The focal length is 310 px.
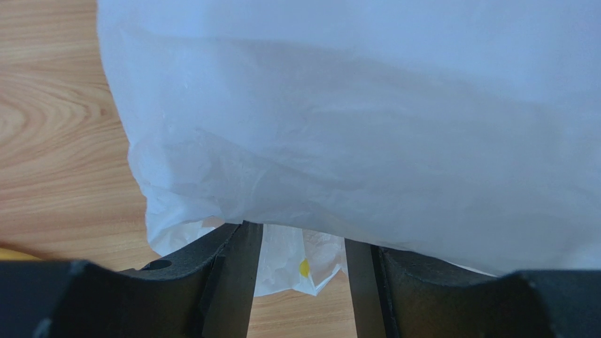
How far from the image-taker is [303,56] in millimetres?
161

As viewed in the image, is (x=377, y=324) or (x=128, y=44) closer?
(x=377, y=324)

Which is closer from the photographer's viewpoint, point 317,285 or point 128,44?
point 128,44

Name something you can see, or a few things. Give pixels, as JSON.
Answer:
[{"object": "bag", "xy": [367, 126]}]

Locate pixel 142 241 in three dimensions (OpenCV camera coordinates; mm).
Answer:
(-103, 44, 193)

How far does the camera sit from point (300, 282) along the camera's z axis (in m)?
0.184

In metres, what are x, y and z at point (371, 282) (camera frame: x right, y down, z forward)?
(0.019, 0.031, 0.086)

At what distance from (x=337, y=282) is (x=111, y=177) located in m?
0.159

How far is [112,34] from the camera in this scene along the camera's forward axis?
0.577 ft

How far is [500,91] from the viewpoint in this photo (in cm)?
18.8

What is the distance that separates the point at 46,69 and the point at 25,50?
1.5 cm

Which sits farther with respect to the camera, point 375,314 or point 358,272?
point 358,272

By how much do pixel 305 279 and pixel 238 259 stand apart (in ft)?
0.328

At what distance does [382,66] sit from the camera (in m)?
0.163

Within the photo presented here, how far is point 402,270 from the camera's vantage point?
0.071 metres

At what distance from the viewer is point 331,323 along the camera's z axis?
205 mm

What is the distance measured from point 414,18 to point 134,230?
211 mm

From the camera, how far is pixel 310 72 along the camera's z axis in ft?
0.519
